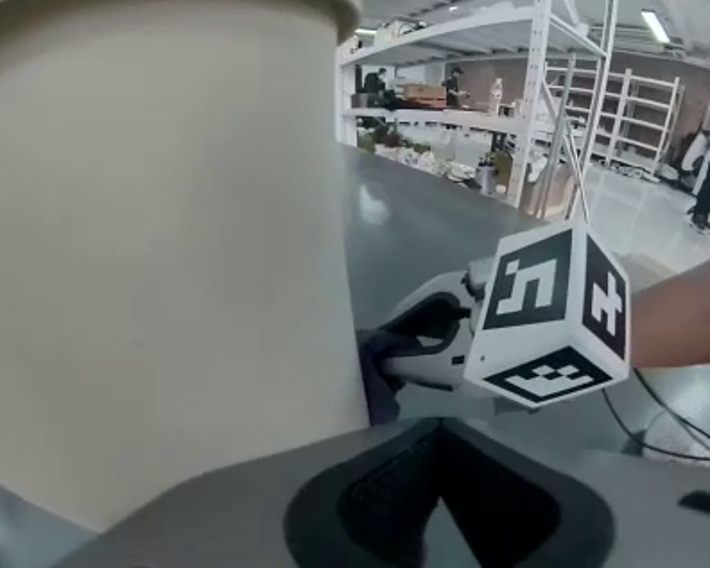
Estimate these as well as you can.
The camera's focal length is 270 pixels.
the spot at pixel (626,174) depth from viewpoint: 3.07 m
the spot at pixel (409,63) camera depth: 1.90 m
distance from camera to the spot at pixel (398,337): 0.24 m
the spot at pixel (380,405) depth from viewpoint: 0.22 m
